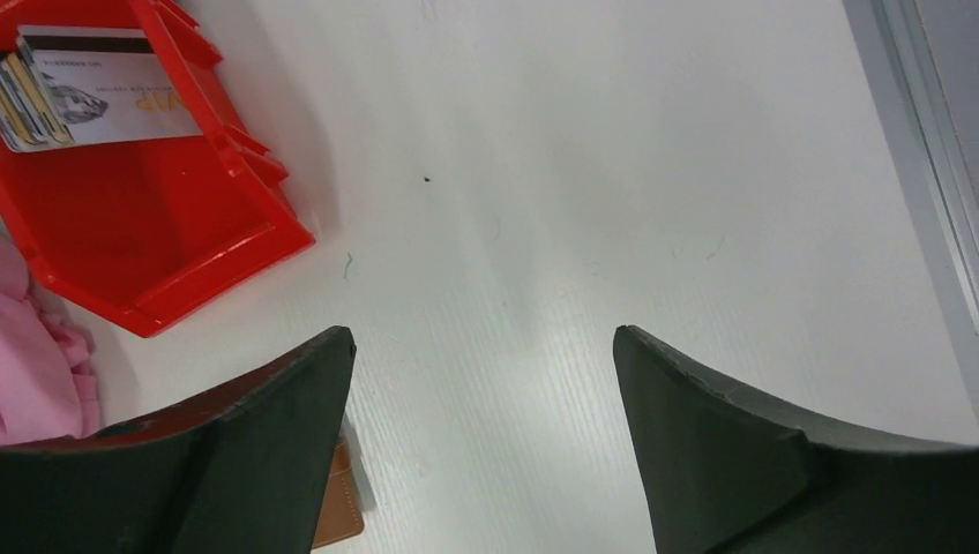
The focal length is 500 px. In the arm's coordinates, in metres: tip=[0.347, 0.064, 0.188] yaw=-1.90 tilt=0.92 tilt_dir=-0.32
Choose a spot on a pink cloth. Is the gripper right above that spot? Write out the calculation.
Pink cloth: at (49, 401)
Going straight down, the gripper lands at: (489, 313)
Gap right in the image ~ -0.262 m
Gap up in the image ~ -0.050 m
Image right, in the arm's axes = (cos(yaw), sin(yaw)) = (cos(-1.90), sin(-1.90)) = (-0.323, -0.946)
Image up, in the arm's axes = (-sin(yaw), cos(yaw)) = (0.946, -0.323)
Move = gap right * image right + gap up * image up = -0.262 * (-0.323, -0.946) + (-0.050) * (0.946, -0.323) = (0.037, 0.264) m
Target = tip + move = (0.347, 0.064) + (0.037, 0.264) = (0.384, 0.328) m
Length of the move = sqrt(0.037**2 + 0.264**2) = 0.267 m
Lined up (within 0.02 m)? 0.267 >= 0.02, so no
